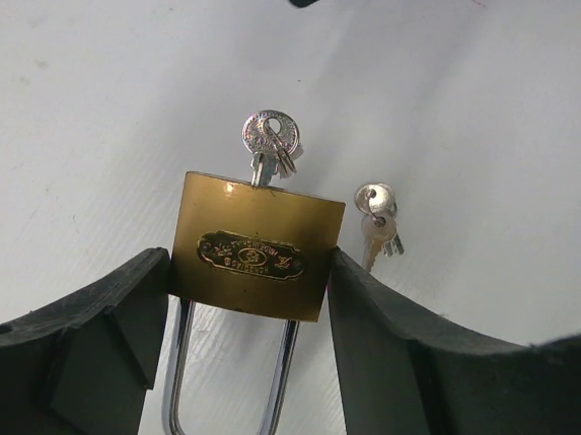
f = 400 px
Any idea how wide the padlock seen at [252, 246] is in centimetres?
5.4
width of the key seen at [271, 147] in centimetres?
1.8
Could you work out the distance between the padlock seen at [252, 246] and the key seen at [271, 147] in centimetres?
3.6
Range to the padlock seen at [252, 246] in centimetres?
13.5
